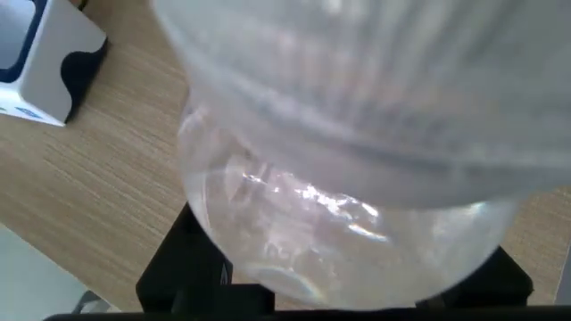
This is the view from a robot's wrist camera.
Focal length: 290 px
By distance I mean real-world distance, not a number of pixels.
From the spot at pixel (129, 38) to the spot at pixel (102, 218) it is 0.197 m.
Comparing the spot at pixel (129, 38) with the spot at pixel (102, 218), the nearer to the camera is the spot at pixel (102, 218).
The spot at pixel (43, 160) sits 0.279 m from the camera.
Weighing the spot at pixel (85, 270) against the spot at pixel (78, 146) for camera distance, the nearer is the spot at pixel (85, 270).
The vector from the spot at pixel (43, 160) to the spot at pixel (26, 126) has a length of 0.050 m.
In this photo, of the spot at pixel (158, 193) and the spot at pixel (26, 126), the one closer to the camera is the spot at pixel (158, 193).
